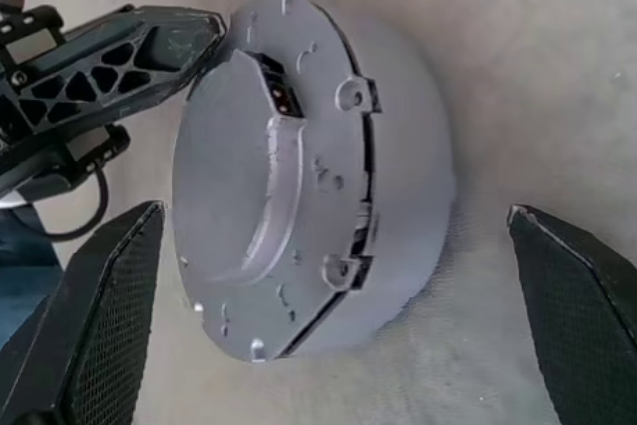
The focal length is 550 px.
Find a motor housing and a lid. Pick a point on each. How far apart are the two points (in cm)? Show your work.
Motor housing: pixel (400, 211), depth: about 10.7 cm
Lid: pixel (290, 170), depth: about 11.6 cm
Difference across the image: about 2.2 cm
Depth difference = 11.6 - 10.7 = 0.9 cm
Distance = sqrt(difference across the image^2 + depth difference^2) = sqrt(2.2^2 + 0.9^2) = 2.4 cm
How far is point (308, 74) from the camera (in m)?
0.12
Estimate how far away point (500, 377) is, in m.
0.11
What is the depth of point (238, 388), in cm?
18.7
